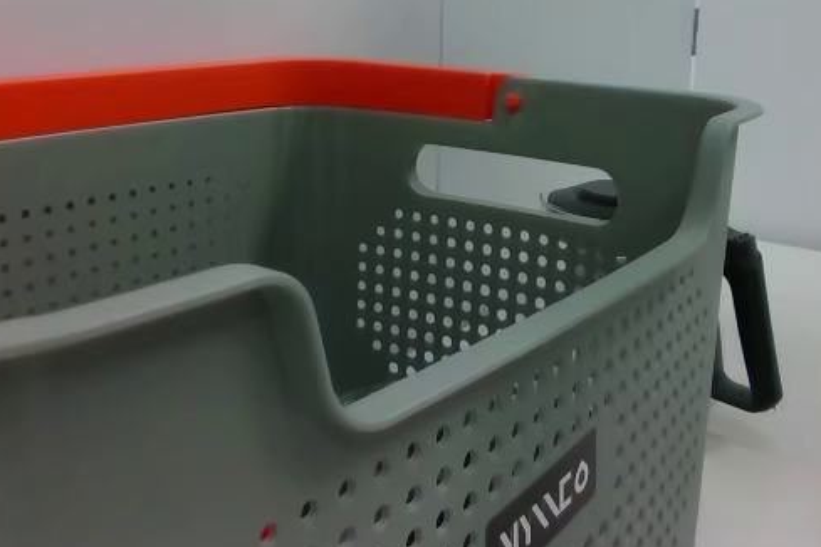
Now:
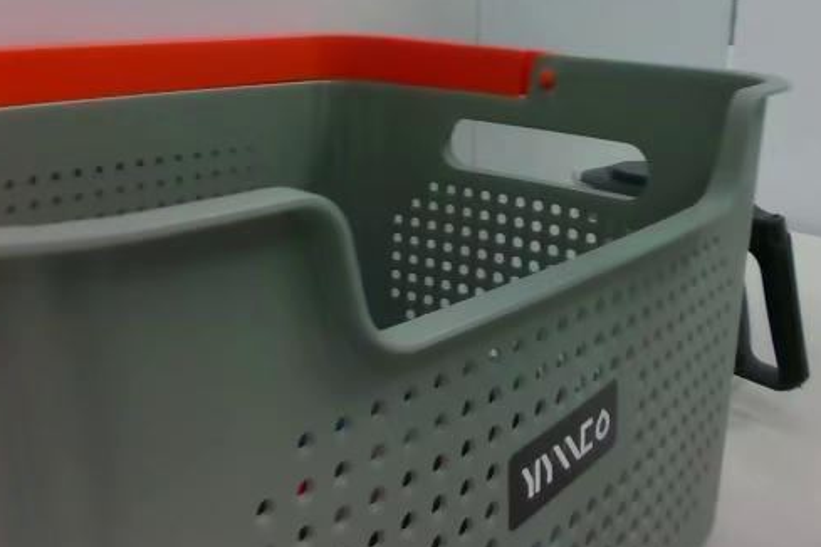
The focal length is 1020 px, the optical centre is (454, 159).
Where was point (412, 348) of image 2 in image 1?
[383, 424]
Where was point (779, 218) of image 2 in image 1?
[749, 237]
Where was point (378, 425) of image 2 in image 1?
[347, 506]
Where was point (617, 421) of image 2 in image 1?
[596, 471]
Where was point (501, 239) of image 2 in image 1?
[469, 266]
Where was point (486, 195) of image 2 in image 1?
[452, 222]
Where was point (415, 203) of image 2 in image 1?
[380, 231]
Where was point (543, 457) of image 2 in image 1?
[521, 518]
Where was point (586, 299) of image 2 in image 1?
[563, 349]
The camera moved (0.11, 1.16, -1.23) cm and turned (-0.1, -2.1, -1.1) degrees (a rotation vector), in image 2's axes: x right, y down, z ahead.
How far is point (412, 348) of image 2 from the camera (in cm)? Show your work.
Same point in image 1: (383, 424)
Lens distortion: small
With the camera's turn undone = (383, 424) rotated by (0.1, 2.1, 1.1) degrees = (415, 421)
Parallax in y = 421 - 348 = 73 px
Pixels from centre = 421 - 159 = 262 px
Depth = (focal length · move down - pixels from centre · move ahead) / parallax = (1020 · 1.16 - 262 · (-1.23)) / 73 = (1183.2 - (-322.26)) / 73 = 1505.46 / 73 = 20.6 cm
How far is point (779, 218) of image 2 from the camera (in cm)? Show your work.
Same point in image 1: (749, 237)
Lens distortion: small
With the camera's turn undone = (749, 237) rotated by (0.1, 2.1, 1.1) degrees = (788, 242)
Parallax in y = 242 - 218 = 24 px
Pixels from centre = 242 - 159 = 83 px
Depth = (focal length · move down - pixels from centre · move ahead) / parallax = (1020 · 1.16 - 83 · (-1.23)) / 24 = (1183.2 - (-102.09)) / 24 = 1285.29 / 24 = 53.6 cm
